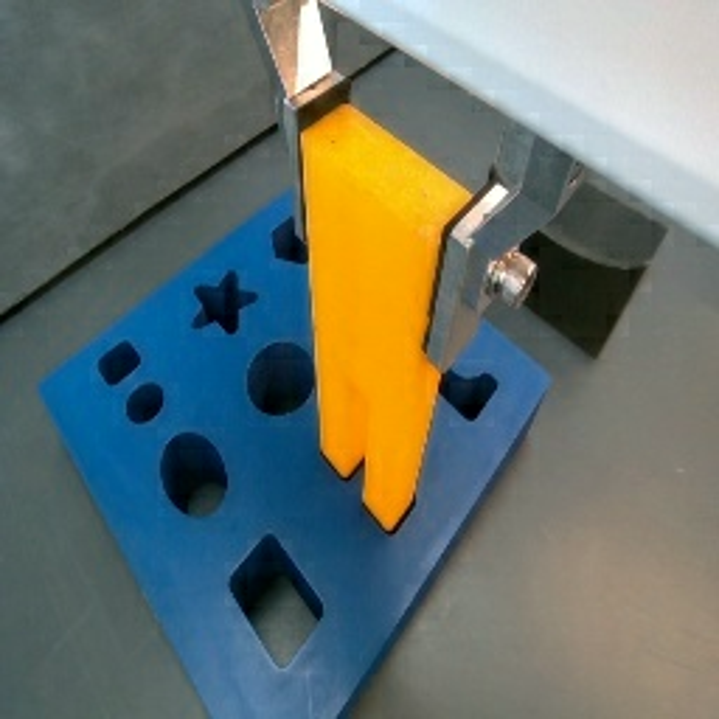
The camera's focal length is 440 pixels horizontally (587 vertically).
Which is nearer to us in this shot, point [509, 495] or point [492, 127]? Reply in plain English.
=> Of point [509, 495] and point [492, 127], the one in front from the camera's view is point [509, 495].
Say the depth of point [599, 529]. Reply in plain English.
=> Seen from the camera, point [599, 529] lies at a depth of 0.274 m.
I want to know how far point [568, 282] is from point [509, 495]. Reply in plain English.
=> distance from point [568, 282] to point [509, 495] is roughly 0.129 m
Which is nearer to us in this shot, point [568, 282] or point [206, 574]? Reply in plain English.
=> Of point [206, 574] and point [568, 282], the one nearer the lens is point [206, 574].
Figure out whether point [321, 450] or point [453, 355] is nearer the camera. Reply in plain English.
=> The nearer to the camera, of point [453, 355] and point [321, 450], is point [453, 355].
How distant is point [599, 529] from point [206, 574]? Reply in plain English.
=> The direct distance between point [206, 574] and point [599, 529] works out to 0.235 m.
